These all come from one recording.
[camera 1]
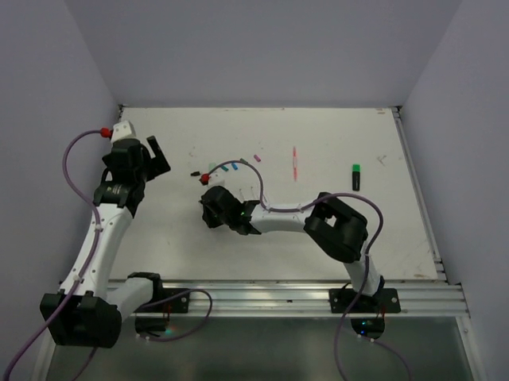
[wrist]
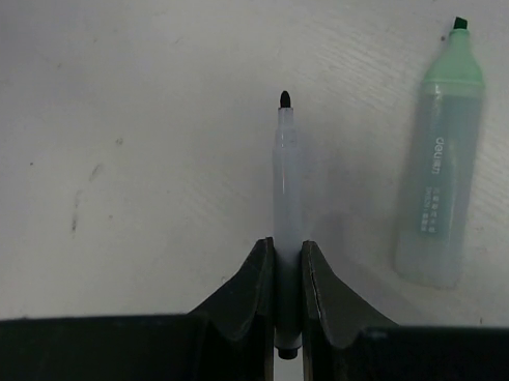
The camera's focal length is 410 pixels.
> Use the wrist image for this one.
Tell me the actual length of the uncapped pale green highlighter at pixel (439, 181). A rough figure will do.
105 mm
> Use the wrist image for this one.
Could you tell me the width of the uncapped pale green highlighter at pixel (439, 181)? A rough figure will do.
24 mm
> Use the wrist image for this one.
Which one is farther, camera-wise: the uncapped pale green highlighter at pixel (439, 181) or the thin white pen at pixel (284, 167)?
The uncapped pale green highlighter
